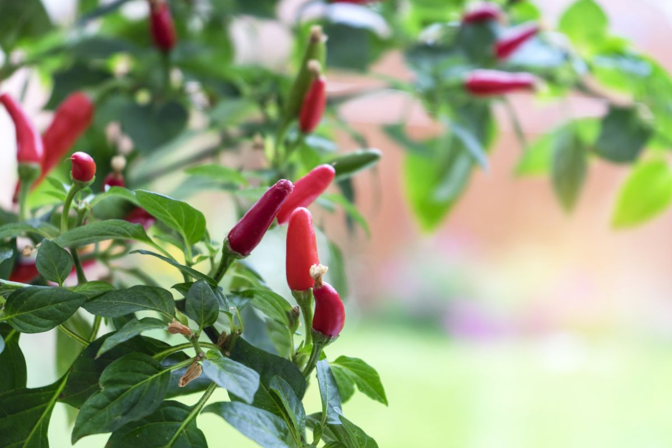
So how far away from us is point column 121, row 208 in this picture in cm? Reply in plain English. Point column 121, row 208 is at a depth of 42.8 centimetres.
Please report the distance between the lens and the green leaf @ column 123, row 395. [cm] Reply in plain English. The camera's distance to the green leaf @ column 123, row 395 comes out to 32.0 centimetres.
Tell me how far into the scene point column 90, row 362 sits, measured from the camera. [cm] Reply in plain English. The camera is separated from point column 90, row 362 by 34.3 centimetres.
How far is the red chili pepper @ column 301, row 250 to the green leaf @ column 123, row 395 in cm? Reply in plain English. Taking depth into account, the red chili pepper @ column 301, row 250 and the green leaf @ column 123, row 395 are 8.2 centimetres apart.
Guess how far the red chili pepper @ column 301, row 250 is from the lens. [cm] Reply in plain English. The red chili pepper @ column 301, row 250 lies at roughly 36.3 centimetres from the camera.
